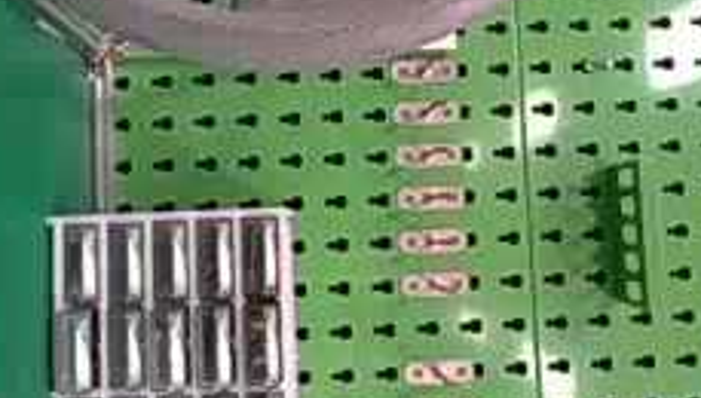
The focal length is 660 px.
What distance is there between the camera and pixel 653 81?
80.0 cm

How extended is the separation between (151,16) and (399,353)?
2.021 feet

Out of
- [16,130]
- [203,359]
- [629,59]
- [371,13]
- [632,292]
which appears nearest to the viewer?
[371,13]

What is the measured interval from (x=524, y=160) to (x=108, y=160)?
0.485 metres

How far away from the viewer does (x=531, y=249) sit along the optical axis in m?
0.784

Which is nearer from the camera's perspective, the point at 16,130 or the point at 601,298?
the point at 16,130

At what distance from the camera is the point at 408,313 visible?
0.772 m

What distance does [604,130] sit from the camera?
0.794m

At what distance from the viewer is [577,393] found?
781 mm

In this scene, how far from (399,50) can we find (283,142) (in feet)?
1.806

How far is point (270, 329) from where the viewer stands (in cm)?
59.8

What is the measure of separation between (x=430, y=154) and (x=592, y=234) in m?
0.212

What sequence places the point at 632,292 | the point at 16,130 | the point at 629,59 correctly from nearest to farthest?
the point at 16,130
the point at 632,292
the point at 629,59

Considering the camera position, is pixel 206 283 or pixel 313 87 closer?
pixel 206 283

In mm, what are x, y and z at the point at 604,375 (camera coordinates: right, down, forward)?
(292, 203, 783)

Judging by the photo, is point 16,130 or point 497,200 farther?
point 497,200

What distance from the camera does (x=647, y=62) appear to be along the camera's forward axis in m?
0.800

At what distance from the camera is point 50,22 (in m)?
0.606

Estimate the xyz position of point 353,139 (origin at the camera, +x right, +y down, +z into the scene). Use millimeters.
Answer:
(2, -71, 777)

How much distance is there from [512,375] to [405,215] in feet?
0.722

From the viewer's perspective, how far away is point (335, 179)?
0.774 m

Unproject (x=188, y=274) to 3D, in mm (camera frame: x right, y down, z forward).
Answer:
(-150, 69, 606)

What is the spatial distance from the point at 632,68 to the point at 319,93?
374mm
